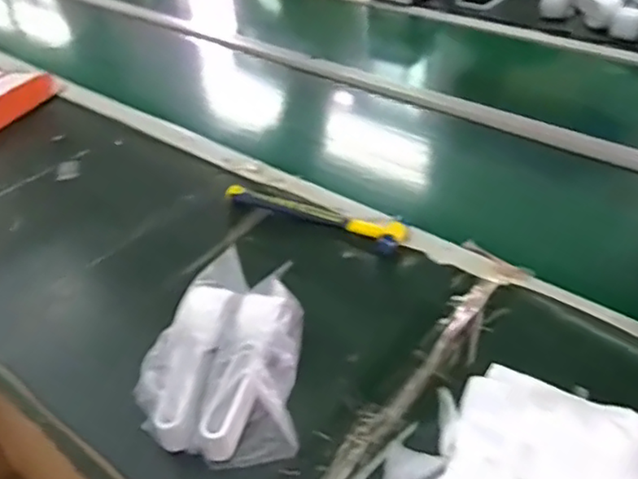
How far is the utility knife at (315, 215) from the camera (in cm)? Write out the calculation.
Edges: (225, 196), (408, 238)
Physical size across the view ≈ 23.8 cm
Size in pixels = sqrt((408 - 225)^2 + (238 - 196)^2) = 188 px
Focal length ≈ 630 px
Depth = focal length * physical size / size in pixels = 630 * 23.8 / 188 = 79.8 cm
